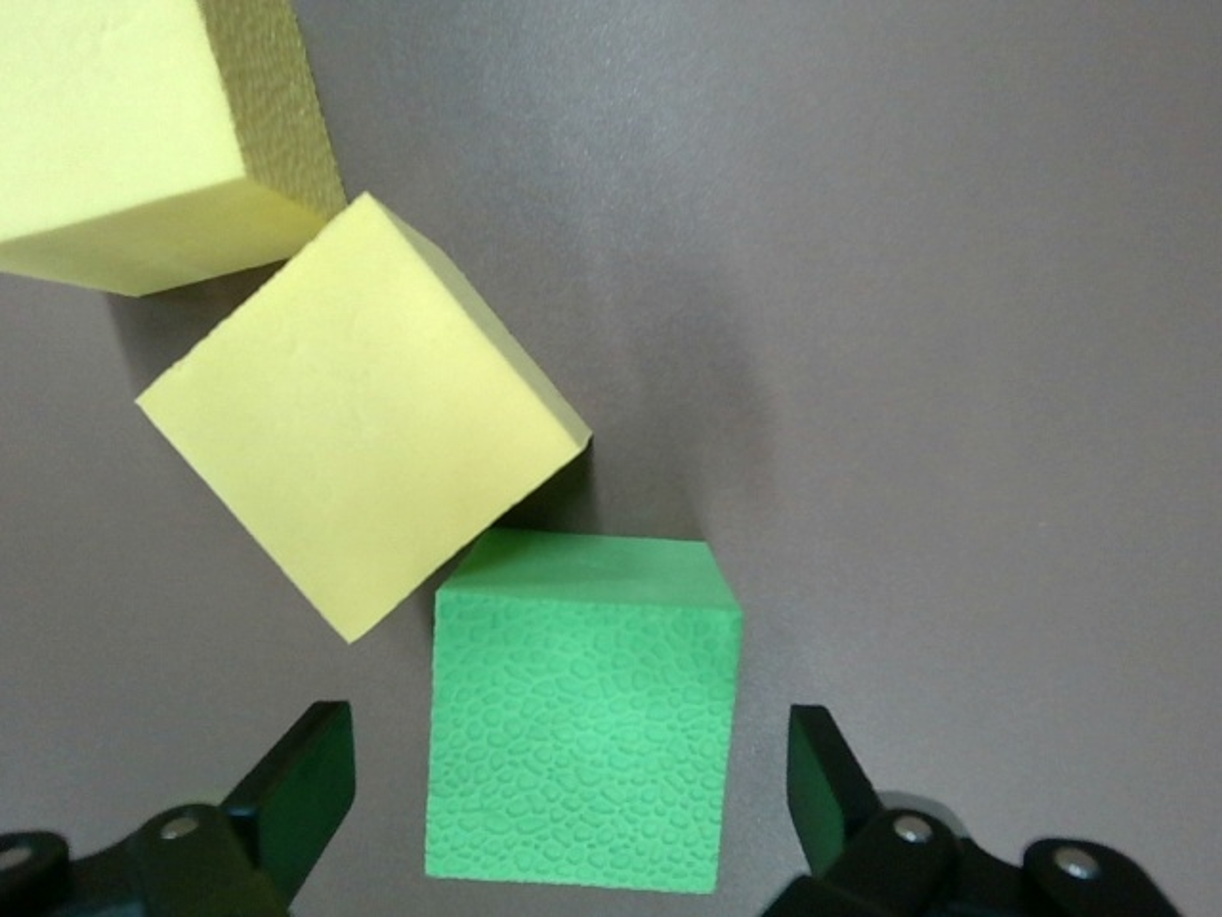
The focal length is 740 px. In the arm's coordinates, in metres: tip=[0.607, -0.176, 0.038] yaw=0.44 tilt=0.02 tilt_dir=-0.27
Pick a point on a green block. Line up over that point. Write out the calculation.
Green block: pixel (583, 717)
Going straight down, the gripper lands at: (570, 746)
Offset right in the picture: about 0.003 m
Offset up in the picture: about 0.015 m
Picture right, in the arm's axes = (cos(yaw), sin(yaw)) = (cos(0.44), sin(0.44)) = (0.905, 0.426)
Picture up, in the arm's axes = (-sin(yaw), cos(yaw)) = (-0.426, 0.905)
Move = offset right * picture right + offset up * picture up = 0.003 * (0.905, 0.426) + 0.015 * (-0.426, 0.905) = (-0.004, 0.015) m
Goal = tip + move = (0.607, -0.176) + (-0.004, 0.015) = (0.603, -0.161) m
Length of the move = sqrt((-0.004)^2 + 0.015^2) = 0.016 m
Lined up before the move (within 0.02 m)? 0.016 < 0.02, so yes
